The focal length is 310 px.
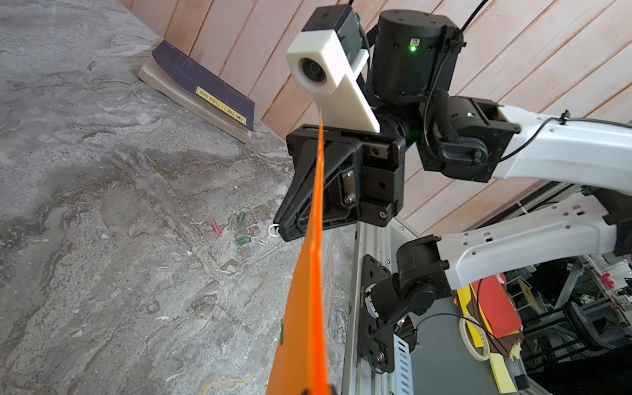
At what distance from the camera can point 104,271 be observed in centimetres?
29.6

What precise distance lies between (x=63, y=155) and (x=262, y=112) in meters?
0.411

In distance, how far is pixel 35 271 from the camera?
26.3cm

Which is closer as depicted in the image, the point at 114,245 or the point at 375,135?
the point at 375,135

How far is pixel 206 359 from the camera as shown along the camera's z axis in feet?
1.003

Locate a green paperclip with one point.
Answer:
(281, 330)

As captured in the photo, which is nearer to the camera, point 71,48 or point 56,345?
point 56,345

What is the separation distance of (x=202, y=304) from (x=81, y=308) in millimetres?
108

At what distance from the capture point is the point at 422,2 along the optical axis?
563 millimetres

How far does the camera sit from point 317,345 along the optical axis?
0.066 meters

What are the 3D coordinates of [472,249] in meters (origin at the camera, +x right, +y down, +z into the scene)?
(0.216, 0.069, 0.425)

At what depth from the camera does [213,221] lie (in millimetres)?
412

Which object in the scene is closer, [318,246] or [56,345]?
[318,246]

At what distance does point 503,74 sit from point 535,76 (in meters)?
0.058

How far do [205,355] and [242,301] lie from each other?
0.243 feet

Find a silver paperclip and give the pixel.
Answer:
[273,228]

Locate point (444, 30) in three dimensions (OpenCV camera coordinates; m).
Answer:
(0.103, -0.124, 0.261)

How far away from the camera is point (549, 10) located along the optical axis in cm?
54.4

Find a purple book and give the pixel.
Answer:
(200,86)

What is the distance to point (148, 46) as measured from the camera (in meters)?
0.537
